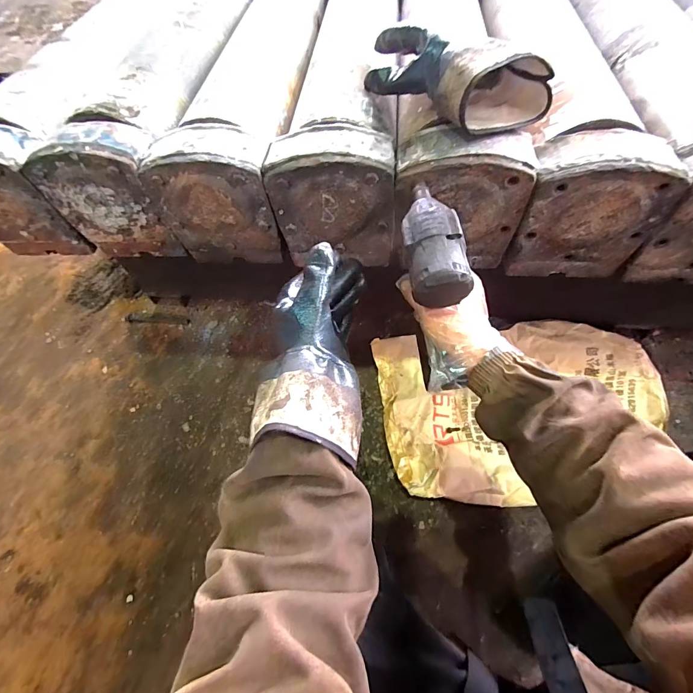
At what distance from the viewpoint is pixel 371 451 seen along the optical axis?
0.860m

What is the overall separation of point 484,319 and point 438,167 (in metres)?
0.181

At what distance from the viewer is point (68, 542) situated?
2.522 feet

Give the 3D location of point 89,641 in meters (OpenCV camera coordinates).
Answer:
(-0.463, 0.529, 0.697)

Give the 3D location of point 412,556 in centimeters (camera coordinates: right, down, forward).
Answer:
(13.2, 41.6, 76.3)

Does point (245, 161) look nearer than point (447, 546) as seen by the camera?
Yes

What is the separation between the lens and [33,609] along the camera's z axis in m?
0.709

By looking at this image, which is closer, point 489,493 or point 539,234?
point 539,234

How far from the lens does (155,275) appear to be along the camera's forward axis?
1.000 meters

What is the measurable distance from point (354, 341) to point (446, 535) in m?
0.480

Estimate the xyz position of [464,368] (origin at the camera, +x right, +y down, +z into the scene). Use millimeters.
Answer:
(117, 21, 368)

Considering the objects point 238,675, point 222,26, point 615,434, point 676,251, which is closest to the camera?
point 238,675

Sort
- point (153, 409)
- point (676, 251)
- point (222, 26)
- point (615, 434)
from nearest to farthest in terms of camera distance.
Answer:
point (615, 434)
point (676, 251)
point (222, 26)
point (153, 409)

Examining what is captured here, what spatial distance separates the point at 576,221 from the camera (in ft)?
1.457

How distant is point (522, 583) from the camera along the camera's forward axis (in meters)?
0.739

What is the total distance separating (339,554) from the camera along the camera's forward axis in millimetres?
297

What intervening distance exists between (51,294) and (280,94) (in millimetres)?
969

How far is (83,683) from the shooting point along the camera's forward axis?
0.669 m

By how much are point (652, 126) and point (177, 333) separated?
1046 mm

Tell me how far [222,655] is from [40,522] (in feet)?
2.540

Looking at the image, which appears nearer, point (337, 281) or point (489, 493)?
point (337, 281)

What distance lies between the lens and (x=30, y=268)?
1.153 metres

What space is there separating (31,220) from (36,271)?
794 millimetres
